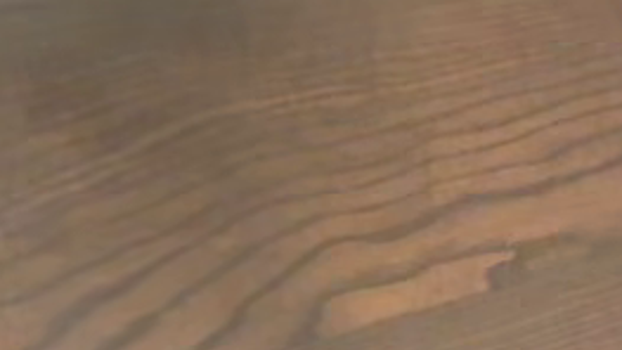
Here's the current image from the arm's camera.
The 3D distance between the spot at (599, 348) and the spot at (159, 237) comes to 0.25m.
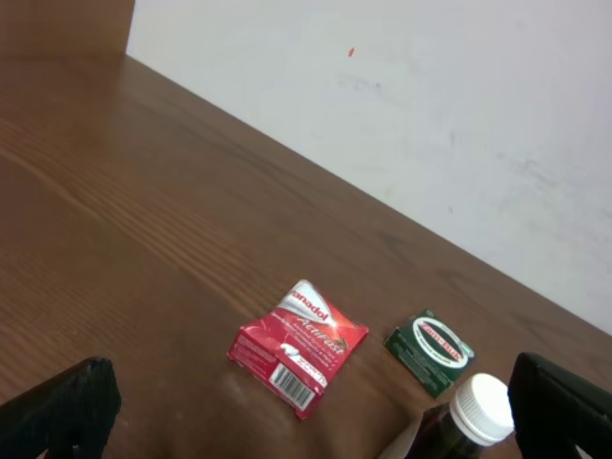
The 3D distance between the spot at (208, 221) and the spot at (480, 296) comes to 0.35m.
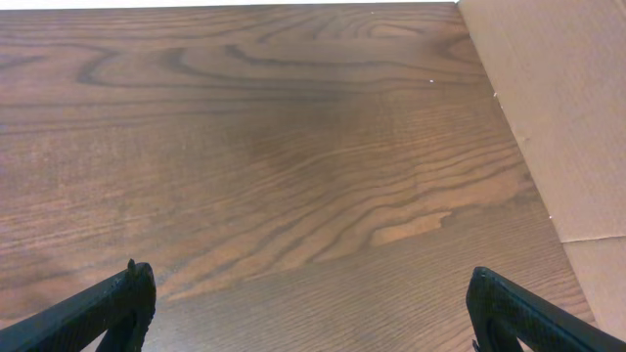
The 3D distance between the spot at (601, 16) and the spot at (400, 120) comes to 0.25m.
